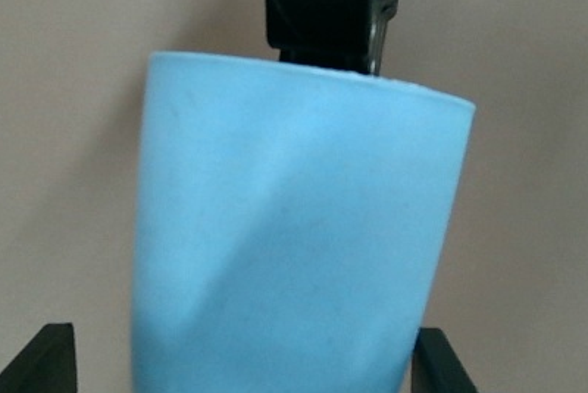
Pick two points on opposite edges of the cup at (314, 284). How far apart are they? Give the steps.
Actual span ≈ 7.0 cm
Edges: (134, 268), (426, 295)
Span in pixels = √((426 − 134)² + (295 − 268)²) = 293 px
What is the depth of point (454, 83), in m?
0.480
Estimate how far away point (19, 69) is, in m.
0.429
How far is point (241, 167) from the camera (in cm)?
11.7
